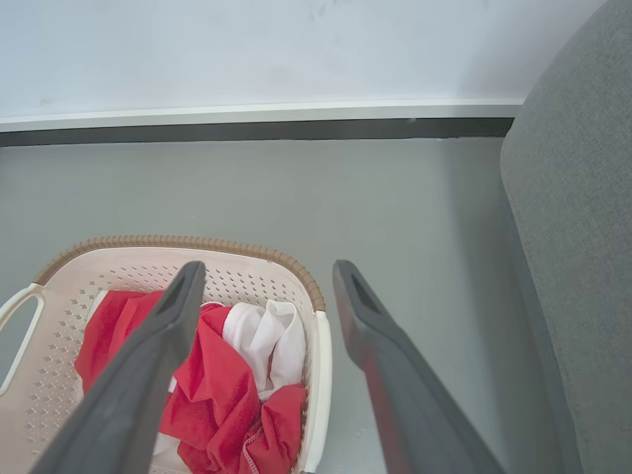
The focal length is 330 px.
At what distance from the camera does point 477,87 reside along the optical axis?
0.485 m

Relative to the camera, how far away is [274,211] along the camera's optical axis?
0.480 metres

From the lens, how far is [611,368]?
22.4cm

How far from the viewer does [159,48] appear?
44.4 cm

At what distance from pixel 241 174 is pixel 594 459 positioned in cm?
51.1

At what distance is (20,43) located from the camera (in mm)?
431

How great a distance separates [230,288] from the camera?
343mm

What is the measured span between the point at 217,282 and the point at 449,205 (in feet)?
1.107

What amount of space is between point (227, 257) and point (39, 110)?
532 millimetres

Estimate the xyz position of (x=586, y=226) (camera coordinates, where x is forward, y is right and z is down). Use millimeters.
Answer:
(259, 204, -7)

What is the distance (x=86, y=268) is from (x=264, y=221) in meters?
0.239

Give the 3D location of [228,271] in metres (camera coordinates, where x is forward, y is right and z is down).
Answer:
(0.325, -0.091, 0.036)

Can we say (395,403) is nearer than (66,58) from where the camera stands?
Yes

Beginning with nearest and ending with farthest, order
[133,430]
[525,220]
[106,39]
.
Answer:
[133,430]
[525,220]
[106,39]

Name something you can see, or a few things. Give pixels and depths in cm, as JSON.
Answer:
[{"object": "basket", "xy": [154, 239], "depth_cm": 30.8}]

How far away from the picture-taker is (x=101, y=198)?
507 millimetres

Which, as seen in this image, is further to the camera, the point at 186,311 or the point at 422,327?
the point at 422,327

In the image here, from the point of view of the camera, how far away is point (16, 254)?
45.6cm
